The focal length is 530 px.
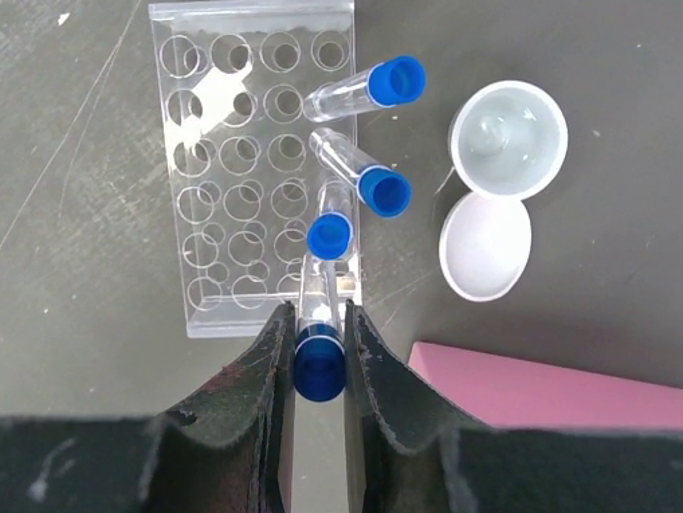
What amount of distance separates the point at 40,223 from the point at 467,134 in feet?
0.660

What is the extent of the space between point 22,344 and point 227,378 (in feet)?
0.727

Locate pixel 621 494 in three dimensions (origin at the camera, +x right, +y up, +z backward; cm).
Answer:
(1.7, -1.4, -3.2)

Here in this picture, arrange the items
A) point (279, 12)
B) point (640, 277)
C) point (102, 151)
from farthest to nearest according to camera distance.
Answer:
point (640, 277) → point (102, 151) → point (279, 12)

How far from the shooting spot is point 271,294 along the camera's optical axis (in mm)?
222

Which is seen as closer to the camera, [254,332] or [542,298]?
[254,332]

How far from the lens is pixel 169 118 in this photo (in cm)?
20.0

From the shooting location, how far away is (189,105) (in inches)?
7.83

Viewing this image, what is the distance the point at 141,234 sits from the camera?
0.809ft

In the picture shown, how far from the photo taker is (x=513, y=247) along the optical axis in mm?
245

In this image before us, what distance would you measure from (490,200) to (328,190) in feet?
0.244

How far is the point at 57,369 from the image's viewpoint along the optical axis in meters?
0.267

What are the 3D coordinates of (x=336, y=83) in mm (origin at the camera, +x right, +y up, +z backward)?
(-2, 64, -193)

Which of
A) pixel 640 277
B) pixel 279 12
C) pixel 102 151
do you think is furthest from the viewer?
pixel 640 277

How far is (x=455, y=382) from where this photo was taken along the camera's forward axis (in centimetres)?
22.4

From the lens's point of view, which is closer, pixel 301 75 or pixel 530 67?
pixel 301 75

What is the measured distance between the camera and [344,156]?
0.636 ft

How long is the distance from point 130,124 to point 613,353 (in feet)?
0.856

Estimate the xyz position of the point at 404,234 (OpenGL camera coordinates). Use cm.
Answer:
(3.0, 1.1, -24.9)

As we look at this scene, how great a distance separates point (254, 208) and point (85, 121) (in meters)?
0.091

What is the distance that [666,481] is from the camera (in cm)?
3.2

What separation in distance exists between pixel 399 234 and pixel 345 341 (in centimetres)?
13.4
